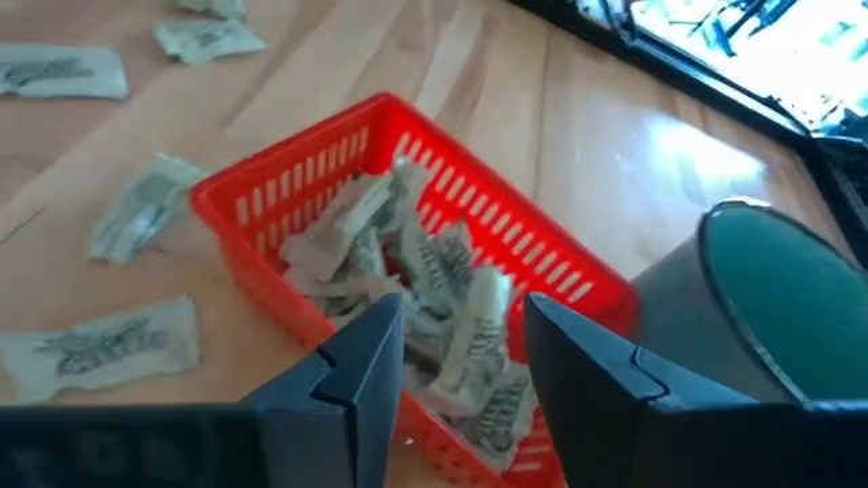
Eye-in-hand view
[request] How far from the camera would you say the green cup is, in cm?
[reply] Roughly 21.3 cm from the viewpoint.
